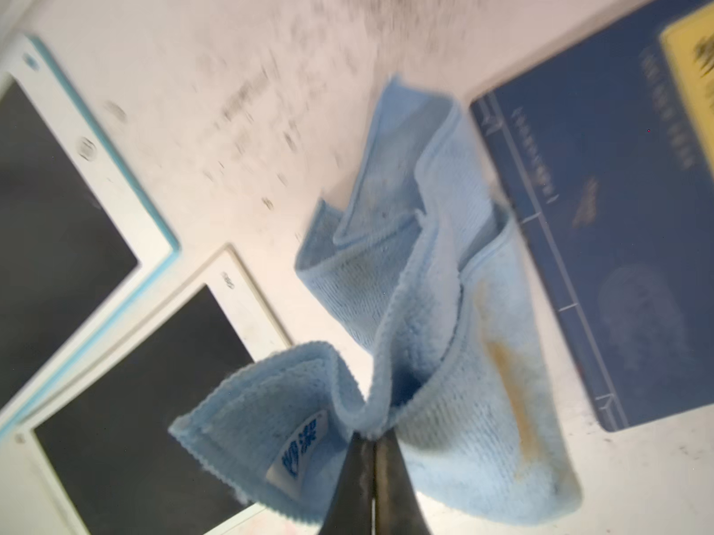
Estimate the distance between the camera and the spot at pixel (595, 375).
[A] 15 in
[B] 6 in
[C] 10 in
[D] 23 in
B
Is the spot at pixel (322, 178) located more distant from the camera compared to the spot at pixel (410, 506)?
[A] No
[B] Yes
B
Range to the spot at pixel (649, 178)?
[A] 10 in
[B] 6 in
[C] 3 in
B
